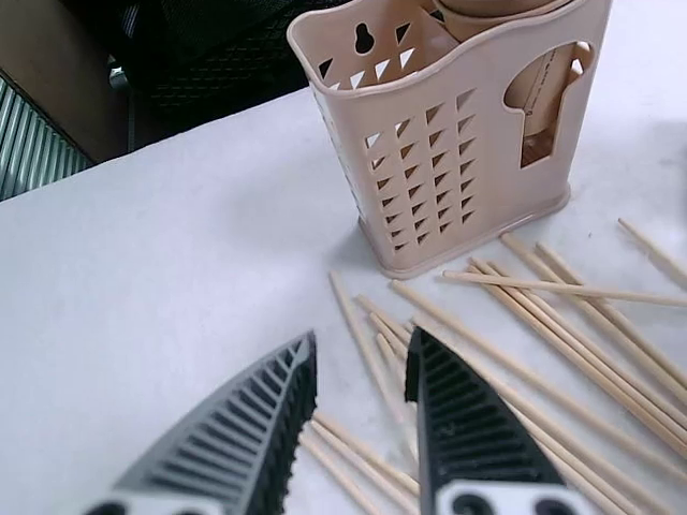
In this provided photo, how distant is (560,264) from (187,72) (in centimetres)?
62.6

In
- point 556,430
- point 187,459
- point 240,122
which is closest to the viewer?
point 187,459

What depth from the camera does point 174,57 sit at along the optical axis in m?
0.707

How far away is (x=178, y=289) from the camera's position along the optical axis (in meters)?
0.339

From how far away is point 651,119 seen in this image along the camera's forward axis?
0.318 meters

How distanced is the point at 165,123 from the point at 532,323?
0.709 meters

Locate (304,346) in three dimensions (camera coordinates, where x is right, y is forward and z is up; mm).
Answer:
(-7, 126, -24)

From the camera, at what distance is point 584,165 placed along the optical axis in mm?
313

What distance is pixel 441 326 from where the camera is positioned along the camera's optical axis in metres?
0.284

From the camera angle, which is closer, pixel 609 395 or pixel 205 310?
pixel 609 395

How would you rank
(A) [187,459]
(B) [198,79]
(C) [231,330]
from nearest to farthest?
(A) [187,459], (C) [231,330], (B) [198,79]

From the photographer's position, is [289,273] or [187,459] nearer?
[187,459]

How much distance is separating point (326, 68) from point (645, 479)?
25.7 cm

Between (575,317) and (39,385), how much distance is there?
13.39 inches

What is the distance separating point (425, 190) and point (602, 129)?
15.2cm

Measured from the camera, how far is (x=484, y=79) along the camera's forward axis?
21.5 cm

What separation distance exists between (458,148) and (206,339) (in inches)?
7.65

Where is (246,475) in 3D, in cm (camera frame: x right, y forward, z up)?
(-1.5, 8.5, -3.9)

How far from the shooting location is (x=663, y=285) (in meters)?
0.269

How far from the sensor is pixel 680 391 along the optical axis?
0.240m

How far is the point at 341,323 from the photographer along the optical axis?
0.299 meters

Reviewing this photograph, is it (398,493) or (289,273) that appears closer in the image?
(398,493)

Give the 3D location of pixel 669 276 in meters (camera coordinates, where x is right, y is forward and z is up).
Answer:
(0.186, 0.270, -0.014)
